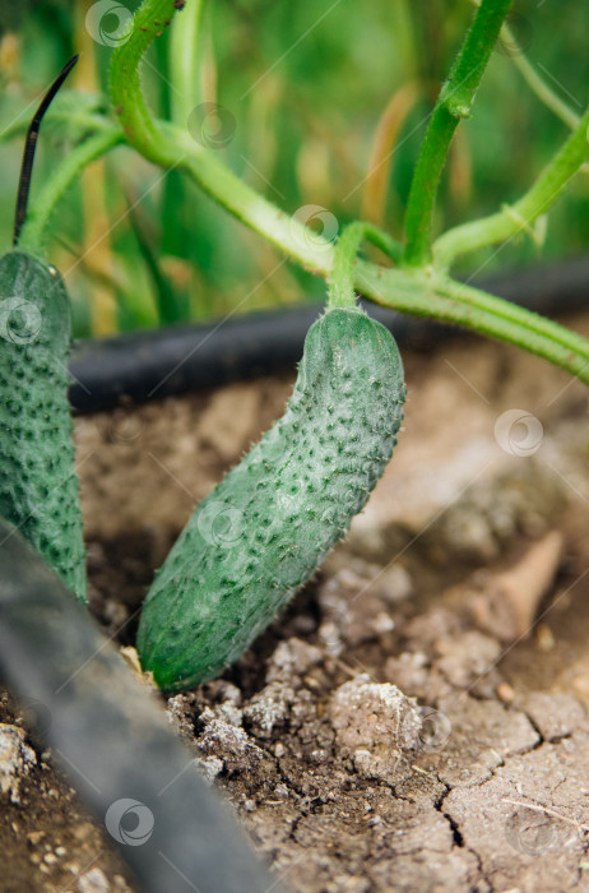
closer to viewer the green cucumber located at (279, 505) vs the point at (499, 676) = the green cucumber located at (279, 505)
lens-to-point at (588, 365) distance = 13.3 inches
the point at (483, 661) range from camera = 14.3 inches
the point at (431, 294) range from camera = 13.3 inches
distance between the green cucumber located at (279, 505) and the point at (499, 676) = 3.8 inches
